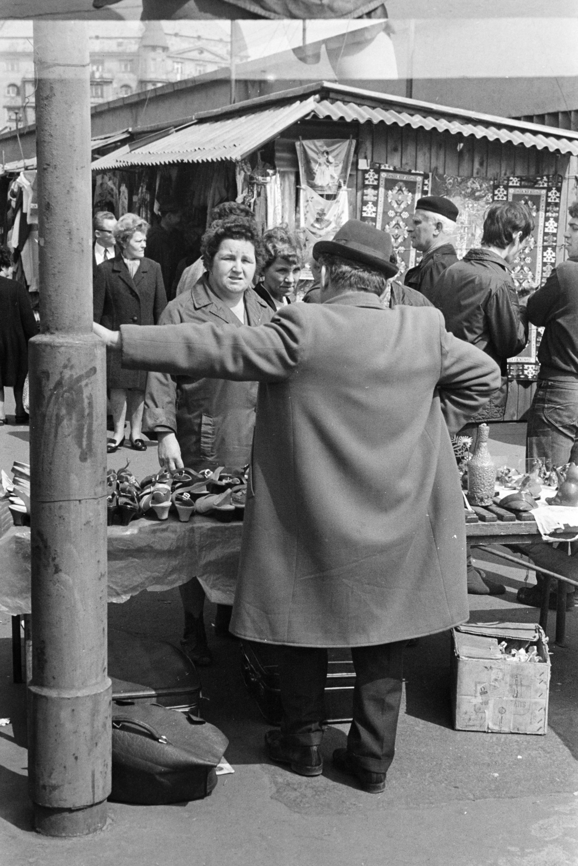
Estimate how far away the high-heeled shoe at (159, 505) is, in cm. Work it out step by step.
Edge pixels: (160, 485), (160, 520)
True span parallel to the image plane ≈ 12.6 cm
Span in the image = 520 - 485 = 35 px
Focal length ≈ 1000 px
Depth = focal length × true span / span in the image = 1000 × 12.6 / 35 = 360.0 cm
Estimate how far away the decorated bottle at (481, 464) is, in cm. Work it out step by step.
Edge pixels: (482, 423), (482, 506)
True span parallel to the image plane ≈ 33.4 cm
Span in the image = 506 - 423 = 83 px
Depth = focal length × true span / span in the image = 1000 × 33.4 / 83 = 402.4 cm
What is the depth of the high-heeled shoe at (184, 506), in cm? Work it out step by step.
Edge pixels: (176, 492), (186, 521)
True span parallel to the image plane ≈ 11.6 cm
Span in the image = √((186 - 176)² + (521 - 492)²) = 31 px
Depth = focal length × true span / span in the image = 1000 × 11.6 / 31 = 374.2 cm
